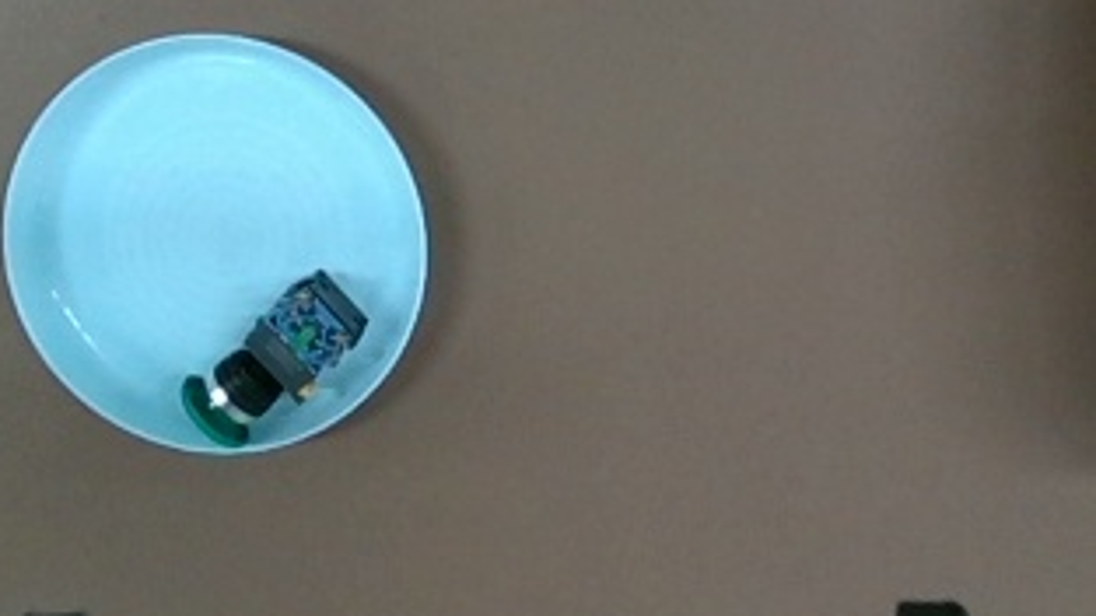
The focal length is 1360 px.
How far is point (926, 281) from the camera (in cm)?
59.0
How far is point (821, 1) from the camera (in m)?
0.576
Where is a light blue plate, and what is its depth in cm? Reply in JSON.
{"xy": [208, 169], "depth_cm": 59.5}
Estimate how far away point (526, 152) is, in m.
0.591
